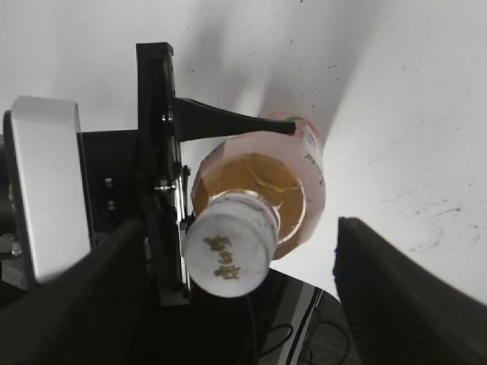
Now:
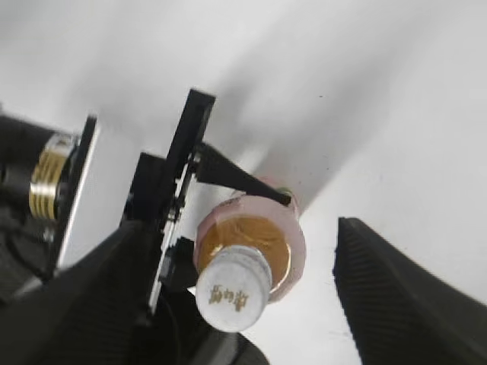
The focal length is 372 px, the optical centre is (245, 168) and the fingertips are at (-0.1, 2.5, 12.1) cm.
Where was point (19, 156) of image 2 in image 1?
out of view
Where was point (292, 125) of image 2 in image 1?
[284, 45]
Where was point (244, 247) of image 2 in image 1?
[232, 197]
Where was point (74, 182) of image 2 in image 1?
[16, 184]
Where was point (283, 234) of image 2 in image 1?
[285, 168]
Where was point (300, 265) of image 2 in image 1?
[321, 196]
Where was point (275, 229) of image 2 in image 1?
[273, 165]
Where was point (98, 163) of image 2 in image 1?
[31, 156]
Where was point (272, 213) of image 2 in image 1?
[267, 147]
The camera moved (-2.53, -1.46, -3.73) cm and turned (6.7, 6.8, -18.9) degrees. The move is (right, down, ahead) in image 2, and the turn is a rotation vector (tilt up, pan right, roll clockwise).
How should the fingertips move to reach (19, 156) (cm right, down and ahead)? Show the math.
Match in image 1: out of view, so can't triangulate
Estimated depth ≈ 22.4 cm
Right of the camera ≈ -13.4 cm
Down from the camera ≈ -0.7 cm
Offset = (right, down, depth) - fingertips = (-13.4, -0.7, 22.4) - (-0.1, 2.5, 12.1) = (-13.3, -3.2, 10.3) cm
Between the fingers? no
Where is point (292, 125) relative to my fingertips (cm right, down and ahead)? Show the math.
Match in image 1: (284, 45)
Lens distortion: small
Corrected for the turn = (284, 45) rotated by (-6.7, -6.8, 18.9) degrees = (269, 103)
Parallax in x = 269 - 292 = -23 px
Pixels from centre = 269 - 245 = 24 px
Depth = (focal length * move right - pixels from centre * move ahead) / parallax = (372 * (-2.53) - 24 * (-3.73)) / (-23) = (-941.16 - (-89.52)) / (-23) = -851.64 / (-23) = 37.0 cm
Right of the camera = (x - centre x) * depth / focal length = (292 - 245) * 37.0 / 372 = 4.7 cm
Down from the camera = (y - centre y) * depth / focal length = (125 - 168) * 37.0 / 372 = -4.3 cm
Offset = (right, down, depth) - fingertips = (4.7, -4.3, 37.0) - (-0.1, 2.5, 12.1) = (4.8, -6.8, 24.9) cm
Between the fingers? no
